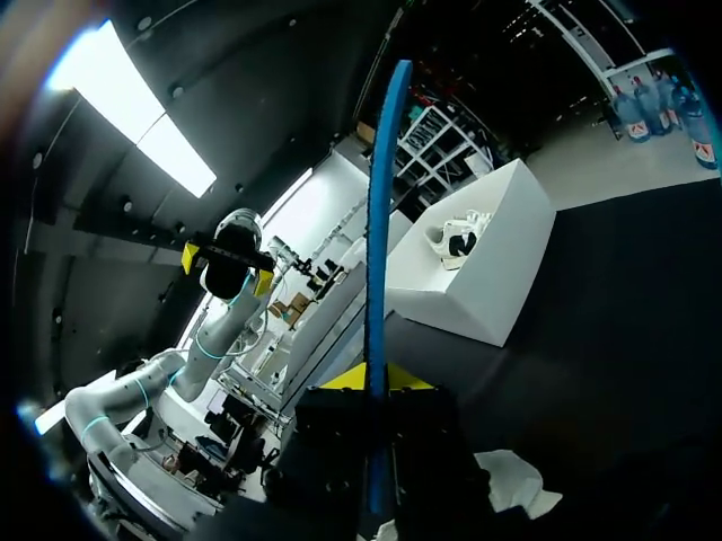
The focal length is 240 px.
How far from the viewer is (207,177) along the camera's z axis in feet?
5.535

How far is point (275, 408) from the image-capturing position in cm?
171.2

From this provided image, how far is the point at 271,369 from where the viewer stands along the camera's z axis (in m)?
3.822

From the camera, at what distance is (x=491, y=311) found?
295 millimetres

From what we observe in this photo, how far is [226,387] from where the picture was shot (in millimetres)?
1487

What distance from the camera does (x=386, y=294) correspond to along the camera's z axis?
0.541 meters

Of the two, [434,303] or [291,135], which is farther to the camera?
[291,135]

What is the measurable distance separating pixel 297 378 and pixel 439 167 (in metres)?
3.640

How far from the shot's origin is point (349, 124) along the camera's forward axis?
4278mm

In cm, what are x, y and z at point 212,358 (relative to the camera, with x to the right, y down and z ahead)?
(-44.6, 22.0, 49.8)

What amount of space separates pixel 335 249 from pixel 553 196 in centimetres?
331.9

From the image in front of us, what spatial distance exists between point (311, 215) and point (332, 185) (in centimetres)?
76.5

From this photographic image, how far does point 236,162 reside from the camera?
3186 mm

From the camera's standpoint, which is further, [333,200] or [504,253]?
[333,200]

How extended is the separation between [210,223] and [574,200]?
211.96 inches

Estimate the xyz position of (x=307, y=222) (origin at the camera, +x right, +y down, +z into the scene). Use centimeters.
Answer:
(-135.5, -105.3, 432.6)

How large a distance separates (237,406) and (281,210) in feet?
12.049

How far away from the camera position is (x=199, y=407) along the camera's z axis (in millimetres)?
3347

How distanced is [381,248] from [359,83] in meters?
4.598

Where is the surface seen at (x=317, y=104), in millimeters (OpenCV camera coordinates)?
(-1173, -3360, 3586)

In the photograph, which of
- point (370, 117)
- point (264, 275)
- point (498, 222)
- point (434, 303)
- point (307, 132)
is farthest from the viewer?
point (307, 132)

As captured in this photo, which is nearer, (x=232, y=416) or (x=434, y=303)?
(x=434, y=303)

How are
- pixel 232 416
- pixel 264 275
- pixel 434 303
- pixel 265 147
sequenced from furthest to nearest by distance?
pixel 265 147
pixel 232 416
pixel 434 303
pixel 264 275
